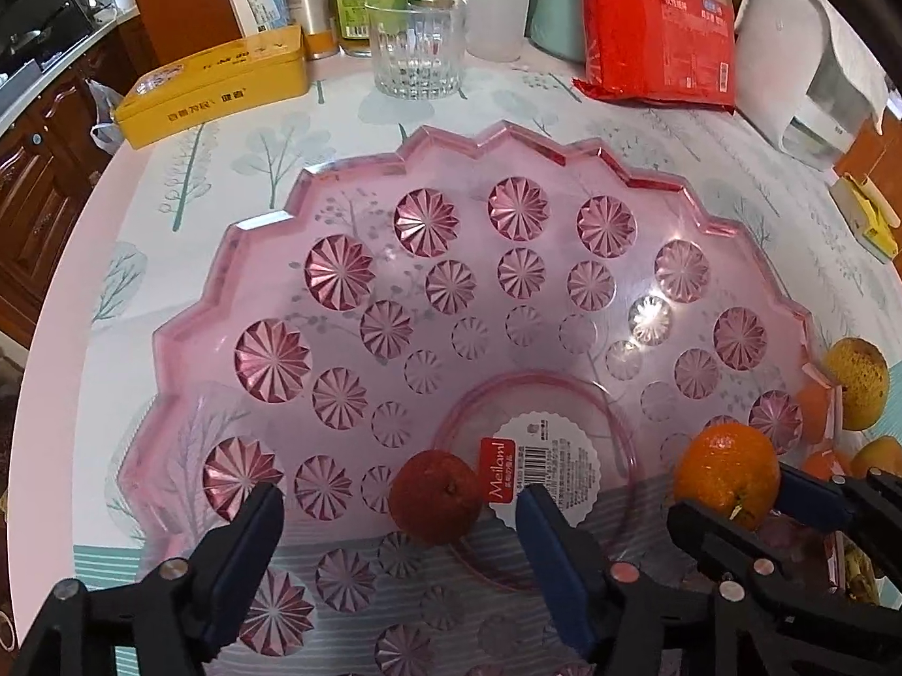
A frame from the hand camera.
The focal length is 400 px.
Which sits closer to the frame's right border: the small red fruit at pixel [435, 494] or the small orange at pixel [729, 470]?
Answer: The small orange.
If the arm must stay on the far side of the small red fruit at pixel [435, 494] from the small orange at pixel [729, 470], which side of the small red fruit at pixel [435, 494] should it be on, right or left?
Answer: Left.
